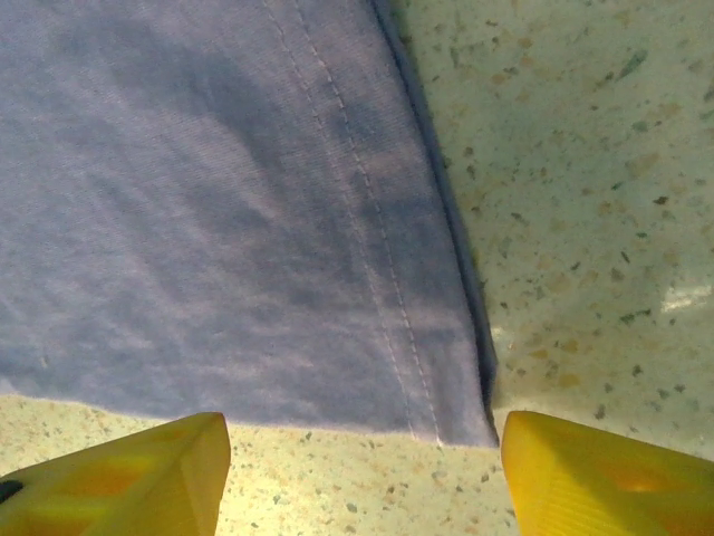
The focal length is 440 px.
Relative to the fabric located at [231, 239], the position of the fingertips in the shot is lower.
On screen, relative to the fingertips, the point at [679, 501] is lower.
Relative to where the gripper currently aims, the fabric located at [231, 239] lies 35 mm left and 30 mm up.
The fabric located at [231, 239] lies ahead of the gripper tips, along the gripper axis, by 37 mm.
